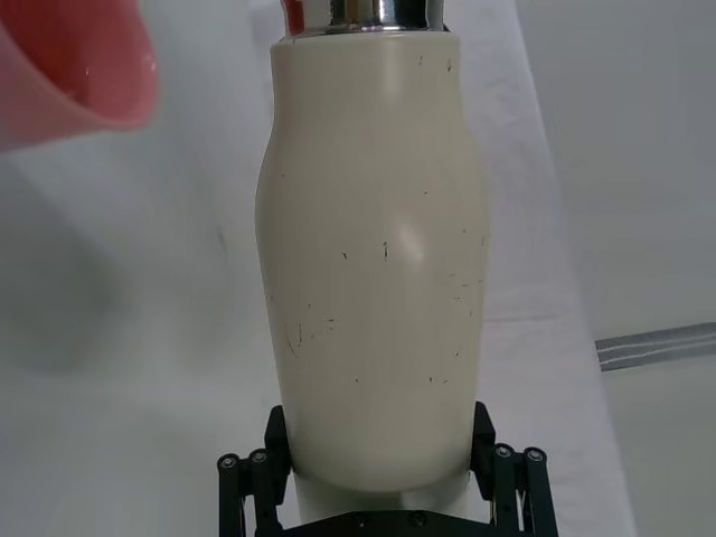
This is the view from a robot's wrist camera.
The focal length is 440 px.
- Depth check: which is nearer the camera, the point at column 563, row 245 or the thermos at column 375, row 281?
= thermos at column 375, row 281
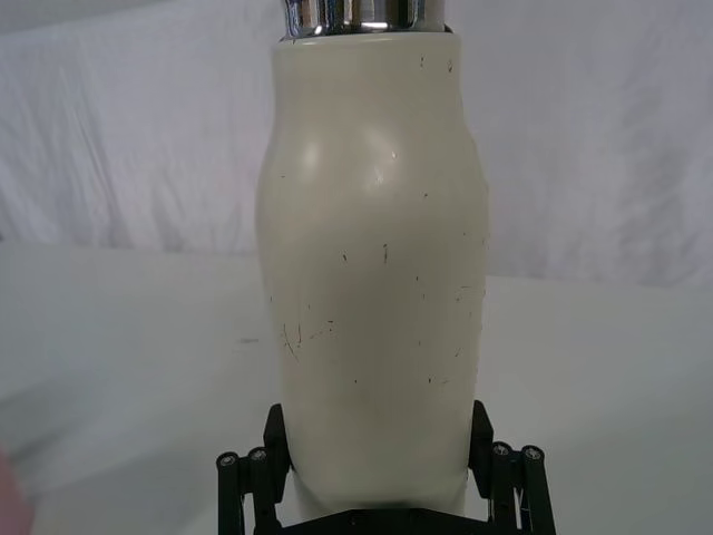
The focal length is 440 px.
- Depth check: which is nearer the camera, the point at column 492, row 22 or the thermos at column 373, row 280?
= thermos at column 373, row 280
